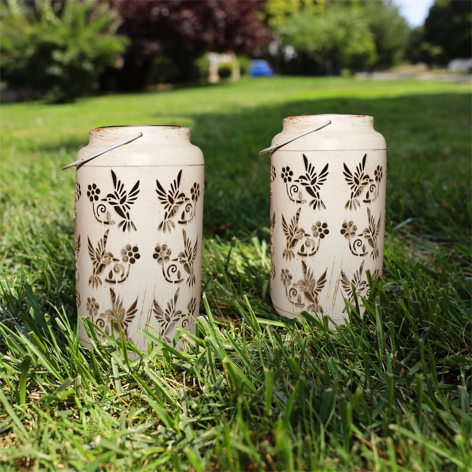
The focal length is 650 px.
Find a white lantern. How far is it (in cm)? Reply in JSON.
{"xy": [139, 231], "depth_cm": 58.6}
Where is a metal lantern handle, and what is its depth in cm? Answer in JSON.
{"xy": [103, 151], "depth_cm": 57.9}
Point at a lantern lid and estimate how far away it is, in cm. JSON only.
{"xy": [141, 146], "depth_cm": 58.2}
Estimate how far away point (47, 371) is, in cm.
58.1
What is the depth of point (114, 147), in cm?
57.9
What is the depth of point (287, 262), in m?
0.65
